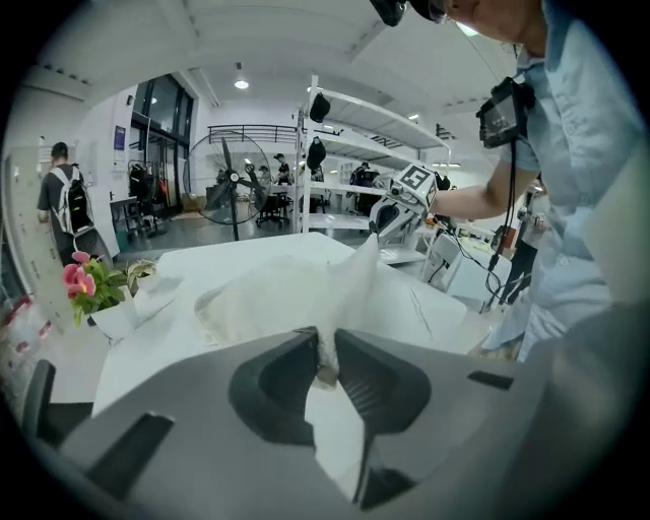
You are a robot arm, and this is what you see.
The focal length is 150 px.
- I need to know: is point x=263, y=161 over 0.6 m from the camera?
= Yes.
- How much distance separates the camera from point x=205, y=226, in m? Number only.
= 2.50
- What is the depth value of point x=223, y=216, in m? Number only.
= 1.16
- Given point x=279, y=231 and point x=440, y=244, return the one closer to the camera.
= point x=440, y=244
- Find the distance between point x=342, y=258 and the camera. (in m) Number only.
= 0.50
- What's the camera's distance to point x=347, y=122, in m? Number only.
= 1.53
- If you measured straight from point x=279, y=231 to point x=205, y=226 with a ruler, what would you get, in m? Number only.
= 1.56
